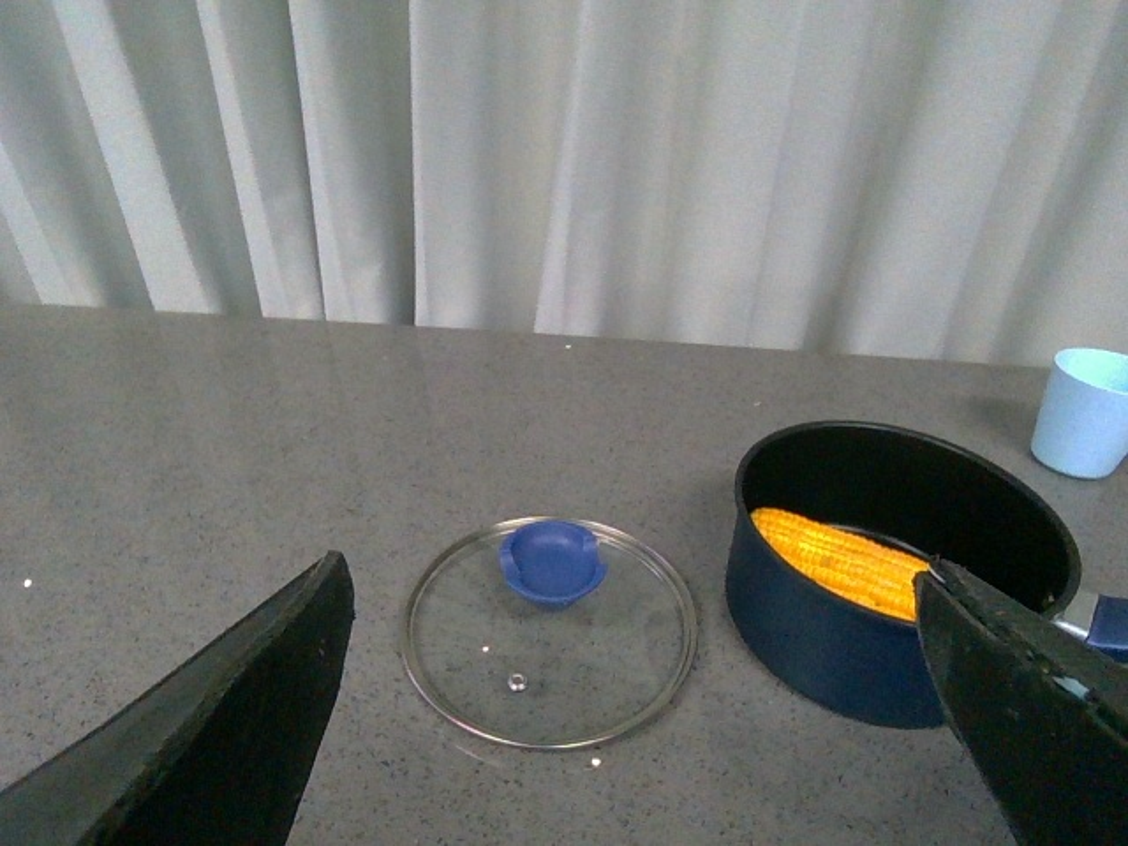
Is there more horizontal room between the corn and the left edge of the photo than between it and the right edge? yes
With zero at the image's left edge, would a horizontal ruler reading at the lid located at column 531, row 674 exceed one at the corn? no
